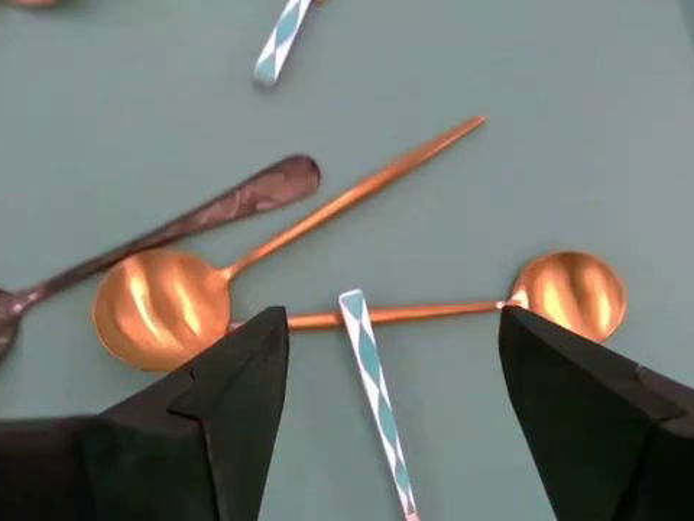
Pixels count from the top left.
depth from camera for the light handle located at (373, 384)
(Unit: cm) Reply in plain English.
Its depth is about 21.2 centimetres.
What is the distance between the camera and pixel (221, 130) (cm)? Reply in plain English.
Estimated at 21.3 centimetres.
Answer this for the image: pixel (459, 479) closer to the camera than pixel (522, 74)? Answer yes or no.
Yes
